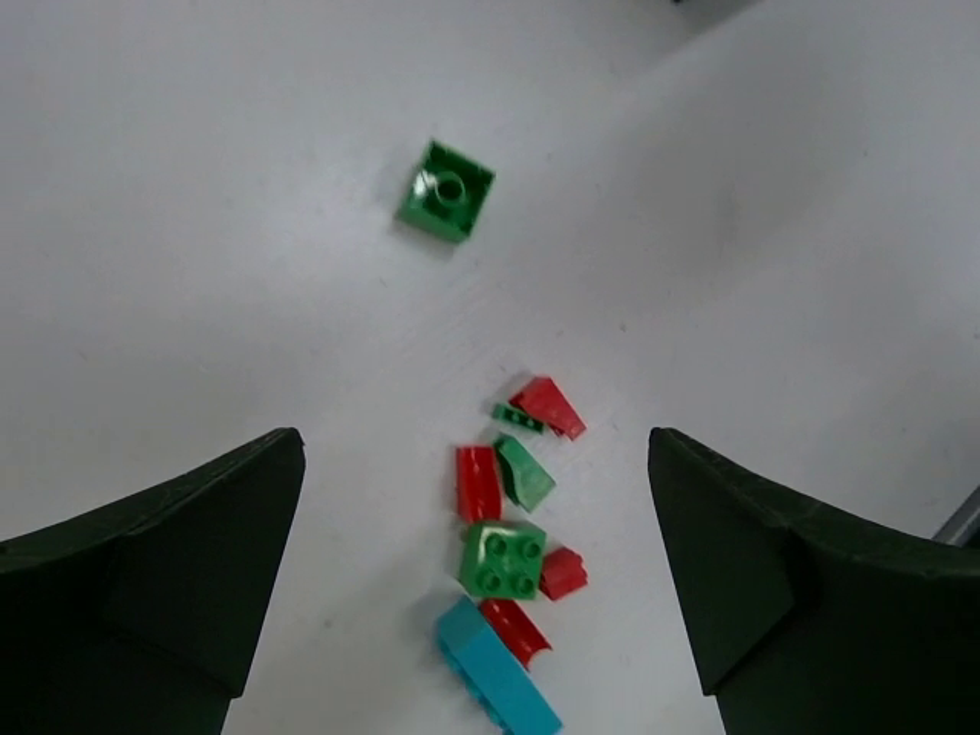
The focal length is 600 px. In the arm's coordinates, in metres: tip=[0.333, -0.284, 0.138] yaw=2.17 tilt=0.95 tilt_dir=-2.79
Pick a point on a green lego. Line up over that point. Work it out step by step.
Green lego: pixel (450, 184)
Where the gripper would land: (393, 419)
Offset right in the image ≈ 0.022 m
Offset up in the image ≈ 0.101 m
Image right, in the arm's axes = (cos(yaw), sin(yaw)) = (cos(2.17), sin(2.17)) = (-0.564, 0.826)
Image up, in the arm's axes = (-sin(yaw), cos(yaw)) = (-0.826, -0.564)
Move = offset right × image right + offset up × image up = 0.022 × (-0.564, 0.826) + 0.101 × (-0.826, -0.564) = (-0.096, -0.039) m
Goal = tip + move = (0.333, -0.284) + (-0.096, -0.039) = (0.237, -0.323) m
Length of the move = √((-0.096)² + (-0.039)²) = 0.104 m
Lined up before the move (within 0.02 m)? 0.104 ≥ 0.02, so no
